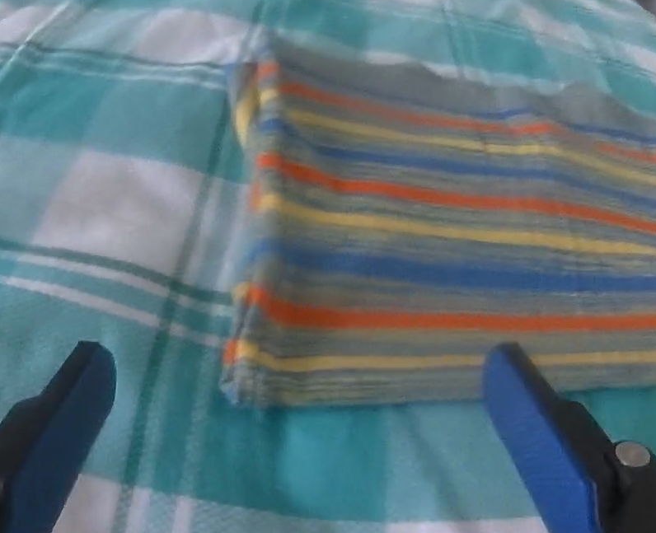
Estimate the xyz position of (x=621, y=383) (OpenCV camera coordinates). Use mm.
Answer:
(144, 61, 216)

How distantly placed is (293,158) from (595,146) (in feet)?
0.770

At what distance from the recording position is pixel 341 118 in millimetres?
300

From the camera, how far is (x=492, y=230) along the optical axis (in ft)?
0.865

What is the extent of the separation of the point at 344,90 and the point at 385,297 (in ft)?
0.528

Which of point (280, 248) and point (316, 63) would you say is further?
point (316, 63)

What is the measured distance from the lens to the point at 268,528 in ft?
0.517

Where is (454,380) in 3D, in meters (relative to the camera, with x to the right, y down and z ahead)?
(0.053, 0.048, 0.204)

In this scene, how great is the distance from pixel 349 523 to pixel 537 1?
596 millimetres

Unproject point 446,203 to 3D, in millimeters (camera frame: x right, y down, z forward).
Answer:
(65, -34, 270)

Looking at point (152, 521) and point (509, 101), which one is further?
point (509, 101)

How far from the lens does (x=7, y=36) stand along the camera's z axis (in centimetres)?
29.9

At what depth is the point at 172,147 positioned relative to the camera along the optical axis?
0.263 meters

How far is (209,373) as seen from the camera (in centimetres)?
19.3

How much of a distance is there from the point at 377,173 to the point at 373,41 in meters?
0.168

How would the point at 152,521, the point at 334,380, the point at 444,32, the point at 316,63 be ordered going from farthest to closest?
the point at 444,32 > the point at 316,63 > the point at 334,380 > the point at 152,521

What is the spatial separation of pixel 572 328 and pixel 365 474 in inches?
5.07

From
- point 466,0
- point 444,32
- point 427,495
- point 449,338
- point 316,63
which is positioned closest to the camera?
point 427,495

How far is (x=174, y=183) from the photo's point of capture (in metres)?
0.248

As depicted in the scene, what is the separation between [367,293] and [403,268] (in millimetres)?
24

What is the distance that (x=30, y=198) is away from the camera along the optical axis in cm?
22.0

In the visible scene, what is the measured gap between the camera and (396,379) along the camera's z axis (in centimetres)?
20.0

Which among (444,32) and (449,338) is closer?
(449,338)
